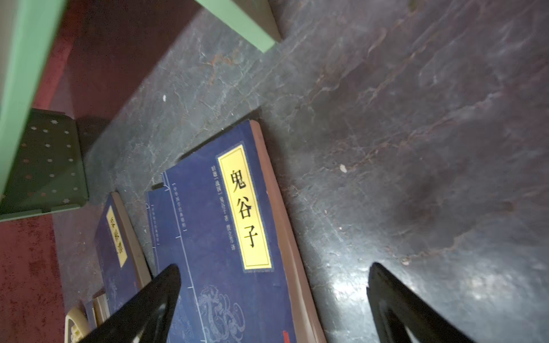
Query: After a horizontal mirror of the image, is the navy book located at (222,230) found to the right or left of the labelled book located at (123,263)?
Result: Left
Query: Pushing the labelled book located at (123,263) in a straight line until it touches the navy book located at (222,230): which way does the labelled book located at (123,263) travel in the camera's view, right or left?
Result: Right
